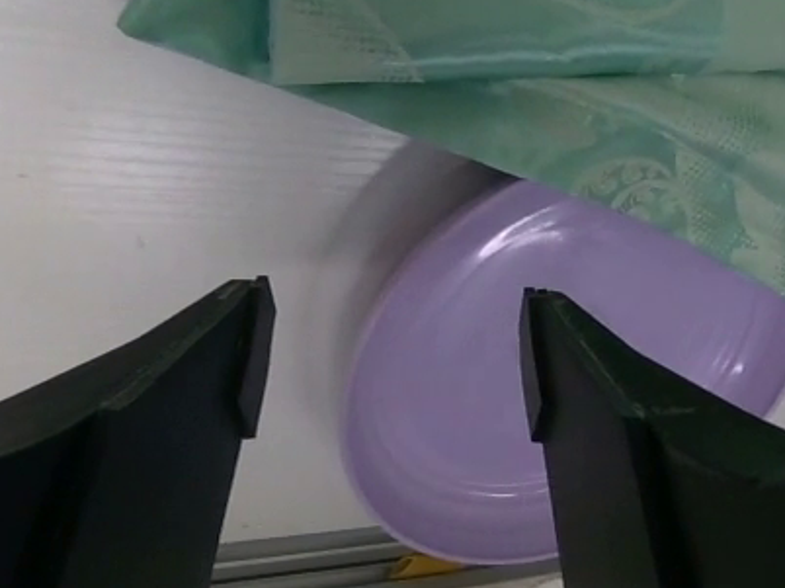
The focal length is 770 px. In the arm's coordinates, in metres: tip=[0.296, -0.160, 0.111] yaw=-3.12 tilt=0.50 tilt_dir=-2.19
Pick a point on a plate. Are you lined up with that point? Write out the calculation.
Plate: pixel (442, 458)
Where the gripper would land: (301, 125)
Error right in the picture: about 0.048 m
Error up in the picture: about -0.150 m
Picture right, in the arm's axes = (cos(yaw), sin(yaw)) = (cos(-3.12), sin(-3.12)) = (-1.000, -0.022)
Picture up, in the arm's axes = (-sin(yaw), cos(yaw)) = (0.022, -1.000)
Move = error right * picture right + error up * picture up = 0.048 * (-1.000, -0.022) + (-0.150) * (0.022, -1.000) = (-0.051, 0.149) m
Goal = tip + move = (0.296, -0.160) + (-0.051, 0.149) = (0.245, -0.011) m
Distance to move = sqrt((-0.051)^2 + 0.149^2) = 0.157 m
Lined up (within 0.02 m)? 0.157 >= 0.02, so no
